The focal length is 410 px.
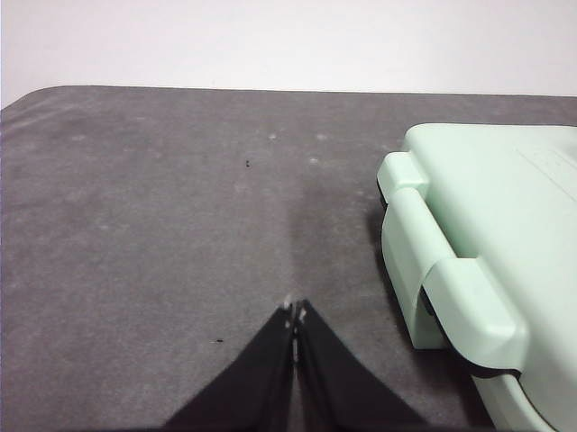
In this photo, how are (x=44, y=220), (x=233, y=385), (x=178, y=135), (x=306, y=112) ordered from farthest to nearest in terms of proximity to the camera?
(x=306, y=112), (x=178, y=135), (x=44, y=220), (x=233, y=385)

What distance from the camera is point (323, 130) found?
545mm

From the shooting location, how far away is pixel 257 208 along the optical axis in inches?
15.08

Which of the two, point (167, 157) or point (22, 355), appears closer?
point (22, 355)

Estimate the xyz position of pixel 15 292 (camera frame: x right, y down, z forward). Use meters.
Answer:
(-0.193, 0.053, 0.284)

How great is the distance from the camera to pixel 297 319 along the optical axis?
122 millimetres

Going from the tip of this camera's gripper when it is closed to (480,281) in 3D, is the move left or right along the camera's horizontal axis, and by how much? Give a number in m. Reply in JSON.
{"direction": "right", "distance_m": 0.085}

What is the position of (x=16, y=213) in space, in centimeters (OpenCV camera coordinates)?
(-24.4, -0.2, 36.1)

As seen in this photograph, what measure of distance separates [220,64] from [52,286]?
46.7cm

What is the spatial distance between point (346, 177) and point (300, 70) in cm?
29.9

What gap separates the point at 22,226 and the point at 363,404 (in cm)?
36.7

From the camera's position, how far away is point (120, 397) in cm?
22.4

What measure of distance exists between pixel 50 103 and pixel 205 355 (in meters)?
0.530

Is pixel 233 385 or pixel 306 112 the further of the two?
pixel 306 112

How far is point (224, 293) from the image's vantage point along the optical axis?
0.952 ft

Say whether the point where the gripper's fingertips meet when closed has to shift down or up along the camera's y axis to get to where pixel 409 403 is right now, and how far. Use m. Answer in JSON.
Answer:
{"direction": "down", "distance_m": 0.073}

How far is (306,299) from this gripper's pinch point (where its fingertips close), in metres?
0.164

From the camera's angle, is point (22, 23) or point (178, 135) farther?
point (22, 23)

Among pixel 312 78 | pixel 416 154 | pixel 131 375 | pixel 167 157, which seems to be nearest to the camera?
pixel 131 375

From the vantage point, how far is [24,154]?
458 millimetres

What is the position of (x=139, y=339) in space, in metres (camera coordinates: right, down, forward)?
(-0.097, 0.077, 0.255)

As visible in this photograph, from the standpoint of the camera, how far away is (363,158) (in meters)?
0.479

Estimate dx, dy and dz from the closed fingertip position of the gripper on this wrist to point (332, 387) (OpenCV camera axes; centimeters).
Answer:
(0.6, 0.2, -4.7)

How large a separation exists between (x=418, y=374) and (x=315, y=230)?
152 millimetres

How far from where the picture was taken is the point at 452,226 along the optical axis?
9.17 inches

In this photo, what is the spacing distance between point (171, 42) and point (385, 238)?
1.666 feet

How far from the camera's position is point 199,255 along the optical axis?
0.324 meters
